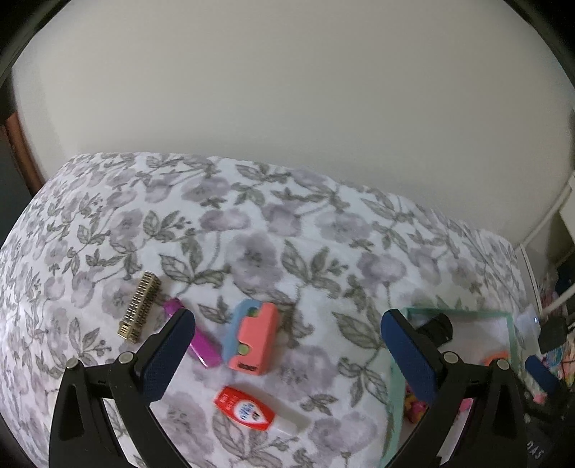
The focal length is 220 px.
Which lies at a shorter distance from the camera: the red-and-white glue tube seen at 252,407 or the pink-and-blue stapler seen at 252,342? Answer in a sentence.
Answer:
Of the red-and-white glue tube seen at 252,407 and the pink-and-blue stapler seen at 252,342, the shallower in depth is the red-and-white glue tube.
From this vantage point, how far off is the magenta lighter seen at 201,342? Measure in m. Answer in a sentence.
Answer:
From the lens, the magenta lighter seen at 201,342 is about 0.181 m away.
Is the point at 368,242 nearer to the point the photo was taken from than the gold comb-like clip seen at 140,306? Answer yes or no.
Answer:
No
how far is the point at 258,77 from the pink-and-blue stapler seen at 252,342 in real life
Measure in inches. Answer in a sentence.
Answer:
The segment joining the pink-and-blue stapler seen at 252,342 and the point at 258,77 has a length of 13.9 in.
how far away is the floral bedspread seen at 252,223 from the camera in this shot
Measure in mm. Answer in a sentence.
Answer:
The camera is separated from the floral bedspread seen at 252,223 by 280 mm.
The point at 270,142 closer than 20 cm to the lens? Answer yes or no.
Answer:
No
